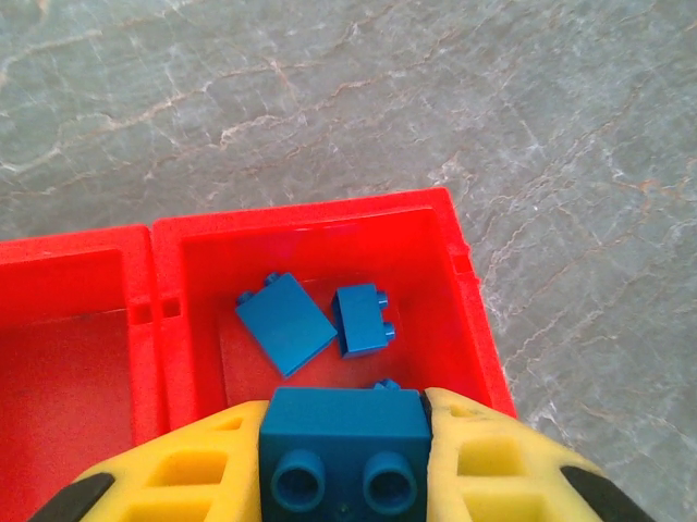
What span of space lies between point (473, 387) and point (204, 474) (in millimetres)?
120

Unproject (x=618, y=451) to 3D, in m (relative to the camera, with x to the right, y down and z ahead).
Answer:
(0.152, 0.105, 0.234)

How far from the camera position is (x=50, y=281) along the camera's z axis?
162mm

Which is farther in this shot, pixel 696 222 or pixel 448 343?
pixel 696 222

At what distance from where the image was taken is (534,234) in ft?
0.887

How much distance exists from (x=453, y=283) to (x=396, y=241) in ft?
0.119

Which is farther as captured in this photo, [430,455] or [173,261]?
[173,261]

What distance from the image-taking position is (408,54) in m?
0.303

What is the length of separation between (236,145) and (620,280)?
0.834 ft

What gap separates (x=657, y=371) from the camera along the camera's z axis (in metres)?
0.252

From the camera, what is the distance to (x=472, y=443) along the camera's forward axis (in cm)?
7.0

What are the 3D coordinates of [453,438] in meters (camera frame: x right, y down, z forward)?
(0.018, 0.029, 0.071)

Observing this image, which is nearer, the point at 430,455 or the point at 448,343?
the point at 430,455

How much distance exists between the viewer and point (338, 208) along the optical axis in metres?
0.170

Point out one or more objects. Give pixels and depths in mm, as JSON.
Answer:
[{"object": "blue brick", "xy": [343, 419], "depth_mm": 76}, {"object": "red tray", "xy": [466, 293], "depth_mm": 166}]

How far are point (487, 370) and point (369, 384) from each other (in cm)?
8.2

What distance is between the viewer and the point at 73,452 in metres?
0.197

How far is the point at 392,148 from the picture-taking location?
27.6cm
